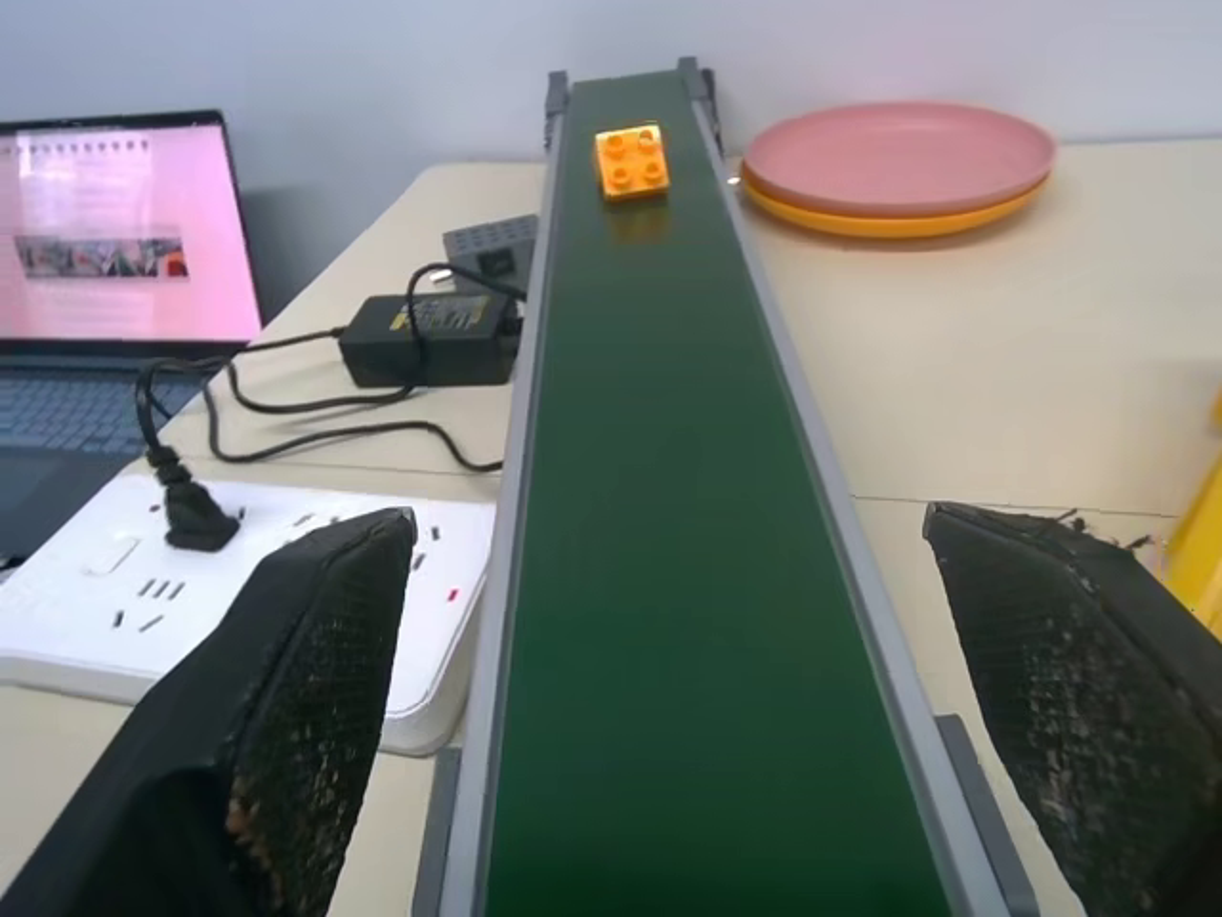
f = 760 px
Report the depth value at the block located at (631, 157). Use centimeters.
38.8
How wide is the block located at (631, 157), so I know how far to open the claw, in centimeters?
3.5
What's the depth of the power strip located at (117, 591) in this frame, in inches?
10.9
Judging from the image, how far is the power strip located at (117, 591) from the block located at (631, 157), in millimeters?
303
